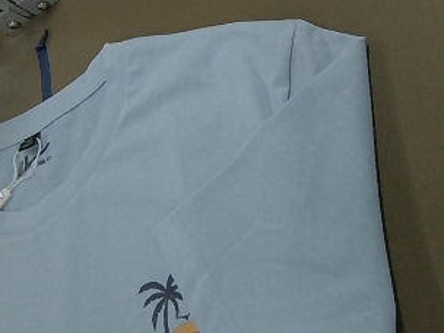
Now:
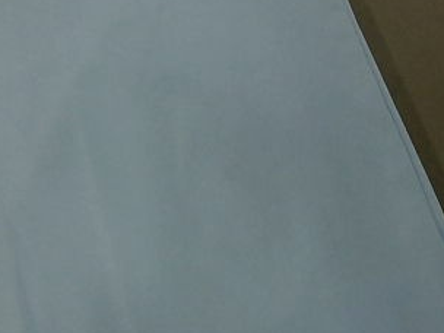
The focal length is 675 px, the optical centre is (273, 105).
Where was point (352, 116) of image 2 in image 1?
out of view
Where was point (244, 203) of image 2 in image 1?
out of view
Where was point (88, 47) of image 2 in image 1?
out of view
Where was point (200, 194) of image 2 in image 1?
out of view
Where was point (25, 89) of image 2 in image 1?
out of view
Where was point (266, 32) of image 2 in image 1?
out of view
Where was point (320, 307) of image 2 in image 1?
out of view
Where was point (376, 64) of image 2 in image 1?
out of view
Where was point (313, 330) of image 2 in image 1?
out of view
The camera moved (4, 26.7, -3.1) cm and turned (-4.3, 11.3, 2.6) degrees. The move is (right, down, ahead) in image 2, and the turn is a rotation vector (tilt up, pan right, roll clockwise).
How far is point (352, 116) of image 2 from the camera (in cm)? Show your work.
Same point in image 1: out of view, so can't triangulate
Estimated depth ≈ 29.0 cm
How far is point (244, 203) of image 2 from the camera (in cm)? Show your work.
Same point in image 1: out of view, so can't triangulate
Estimated depth ≈ 29.8 cm
